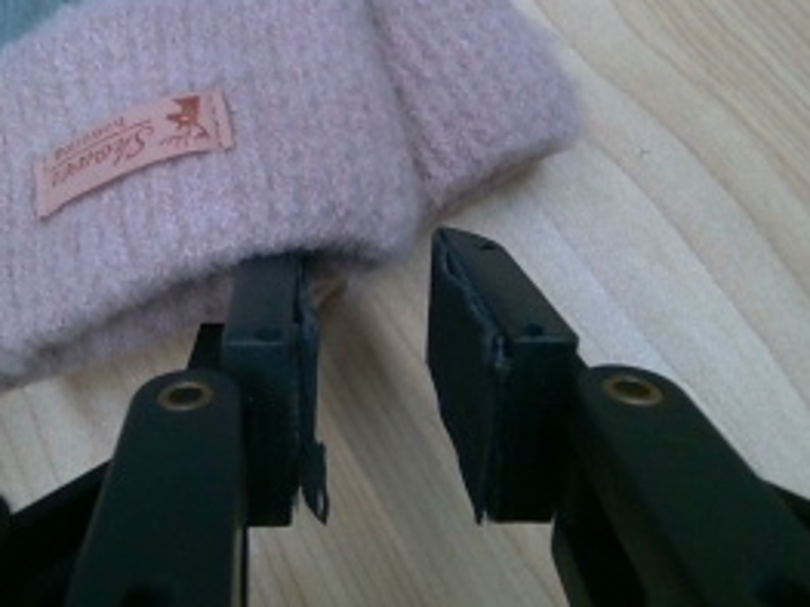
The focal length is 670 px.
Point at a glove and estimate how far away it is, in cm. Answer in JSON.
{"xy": [109, 4], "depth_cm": 11.7}
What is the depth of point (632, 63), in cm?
13.9
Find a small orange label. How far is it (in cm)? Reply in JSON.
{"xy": [174, 127], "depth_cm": 10.7}
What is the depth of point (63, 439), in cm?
12.1
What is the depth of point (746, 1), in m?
0.143
